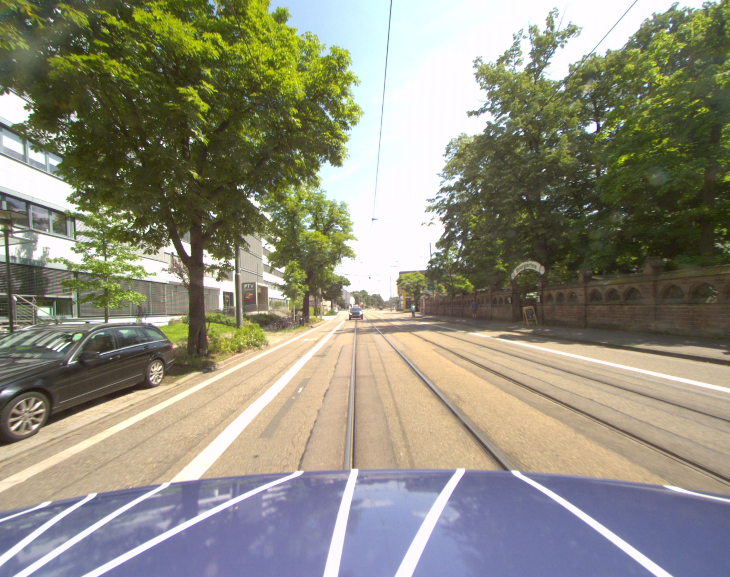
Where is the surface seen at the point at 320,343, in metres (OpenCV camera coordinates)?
(-2.20, 2.67, 14.93)

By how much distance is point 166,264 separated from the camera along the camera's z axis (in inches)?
986

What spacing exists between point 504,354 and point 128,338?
988cm

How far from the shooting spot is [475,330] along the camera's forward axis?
19096 mm

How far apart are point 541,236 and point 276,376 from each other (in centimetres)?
2076

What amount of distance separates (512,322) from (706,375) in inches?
609

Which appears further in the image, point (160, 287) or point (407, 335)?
point (160, 287)

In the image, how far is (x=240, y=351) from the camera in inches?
443

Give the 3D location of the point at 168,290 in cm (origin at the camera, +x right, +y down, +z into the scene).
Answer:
(-1772, 20, 2771)

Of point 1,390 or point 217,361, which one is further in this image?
point 217,361

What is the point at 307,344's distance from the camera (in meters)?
14.8

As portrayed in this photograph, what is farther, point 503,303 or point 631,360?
point 503,303

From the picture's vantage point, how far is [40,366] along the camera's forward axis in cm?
448

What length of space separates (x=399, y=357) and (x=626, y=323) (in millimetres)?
10066

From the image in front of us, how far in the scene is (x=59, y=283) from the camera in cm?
1652

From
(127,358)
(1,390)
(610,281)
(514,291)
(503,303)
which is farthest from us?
(503,303)

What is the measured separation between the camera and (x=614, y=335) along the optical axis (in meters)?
12.8

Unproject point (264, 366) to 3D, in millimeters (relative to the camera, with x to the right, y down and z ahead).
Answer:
(-3032, 2336, 9135)

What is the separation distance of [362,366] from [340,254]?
68.2 ft

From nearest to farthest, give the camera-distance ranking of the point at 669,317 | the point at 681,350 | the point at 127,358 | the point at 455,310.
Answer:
the point at 127,358
the point at 681,350
the point at 669,317
the point at 455,310

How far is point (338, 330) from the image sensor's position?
75.8 ft

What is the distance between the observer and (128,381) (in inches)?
265

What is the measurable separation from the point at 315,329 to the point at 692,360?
20899mm
